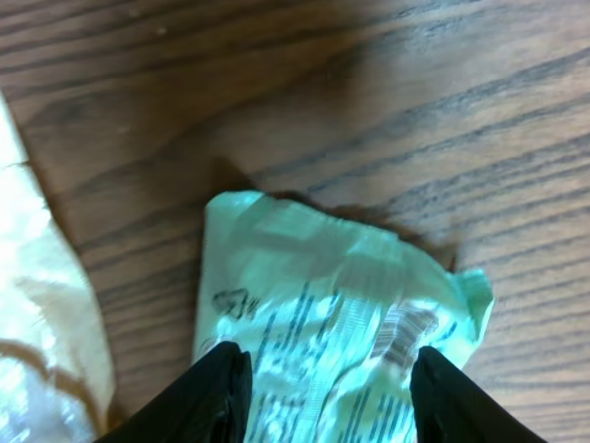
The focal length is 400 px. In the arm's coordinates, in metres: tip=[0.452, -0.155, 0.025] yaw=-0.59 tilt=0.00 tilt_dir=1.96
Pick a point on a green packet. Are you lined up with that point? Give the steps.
Green packet: pixel (330, 297)
Going straight down, the gripper lands at: (323, 335)
Error right in the picture ~ 0.001 m
Error up in the picture ~ 0.011 m
Picture right, in the arm's axes = (cos(yaw), sin(yaw)) = (cos(-0.59), sin(-0.59)) = (0.831, -0.556)
Picture up, in the arm's axes = (-sin(yaw), cos(yaw)) = (0.556, 0.831)
Move = error right * picture right + error up * picture up = 0.001 * (0.831, -0.556) + 0.011 * (0.556, 0.831) = (0.007, 0.009) m
Goal = tip + move = (0.452, -0.155) + (0.007, 0.009) = (0.459, -0.146) m
Length of the move = sqrt(0.007**2 + 0.009**2) = 0.011 m
Lined up (within 0.02 m)? 0.011 < 0.02, so yes
